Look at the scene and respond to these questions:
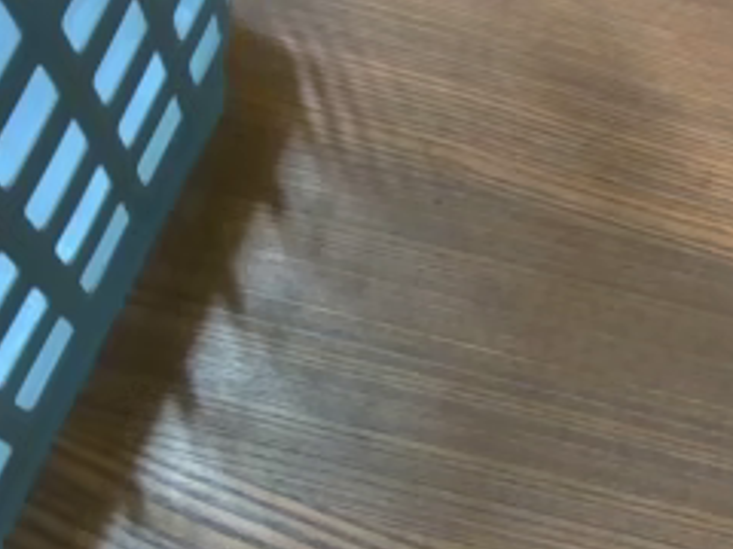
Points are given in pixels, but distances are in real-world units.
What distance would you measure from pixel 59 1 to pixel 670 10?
228mm

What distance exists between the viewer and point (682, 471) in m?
0.297

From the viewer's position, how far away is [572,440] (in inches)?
12.03

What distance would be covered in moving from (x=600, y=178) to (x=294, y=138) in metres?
0.108

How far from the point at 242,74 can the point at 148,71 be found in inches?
3.82

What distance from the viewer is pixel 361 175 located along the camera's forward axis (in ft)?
1.157

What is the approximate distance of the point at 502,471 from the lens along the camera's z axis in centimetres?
30.5

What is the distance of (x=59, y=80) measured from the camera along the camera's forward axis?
23.7 cm

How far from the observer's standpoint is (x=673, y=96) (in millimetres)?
350

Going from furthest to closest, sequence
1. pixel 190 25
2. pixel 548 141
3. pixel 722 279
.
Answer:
1. pixel 548 141
2. pixel 722 279
3. pixel 190 25

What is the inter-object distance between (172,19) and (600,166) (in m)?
0.148

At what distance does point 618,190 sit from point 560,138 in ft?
0.093

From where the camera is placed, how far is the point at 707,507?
29.1 cm

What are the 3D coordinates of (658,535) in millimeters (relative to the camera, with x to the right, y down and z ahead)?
(89, 80, 290)

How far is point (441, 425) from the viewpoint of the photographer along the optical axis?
313mm

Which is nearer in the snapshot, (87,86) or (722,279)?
(87,86)

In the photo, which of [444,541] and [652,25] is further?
[652,25]

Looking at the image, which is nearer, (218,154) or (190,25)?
(190,25)

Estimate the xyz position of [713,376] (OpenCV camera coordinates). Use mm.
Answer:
(112, 33, 308)

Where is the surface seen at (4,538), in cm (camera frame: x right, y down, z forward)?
(-10.3, 7.7, 30.1)

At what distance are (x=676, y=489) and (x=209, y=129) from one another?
0.633ft

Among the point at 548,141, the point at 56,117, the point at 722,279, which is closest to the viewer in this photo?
the point at 56,117

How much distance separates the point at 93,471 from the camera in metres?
0.323
